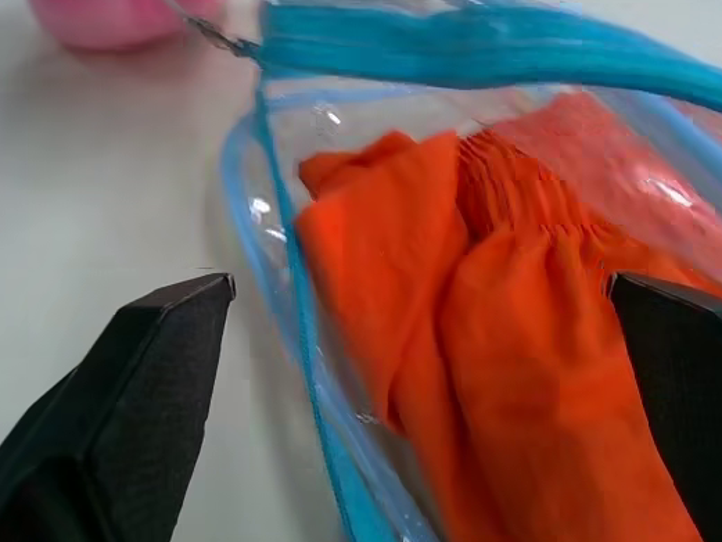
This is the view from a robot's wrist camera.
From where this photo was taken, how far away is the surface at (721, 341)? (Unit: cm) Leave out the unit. 7.0
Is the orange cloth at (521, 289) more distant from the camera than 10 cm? yes
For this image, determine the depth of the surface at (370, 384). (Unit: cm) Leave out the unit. 14.7
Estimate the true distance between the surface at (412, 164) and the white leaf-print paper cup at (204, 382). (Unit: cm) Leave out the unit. white leaf-print paper cup not found
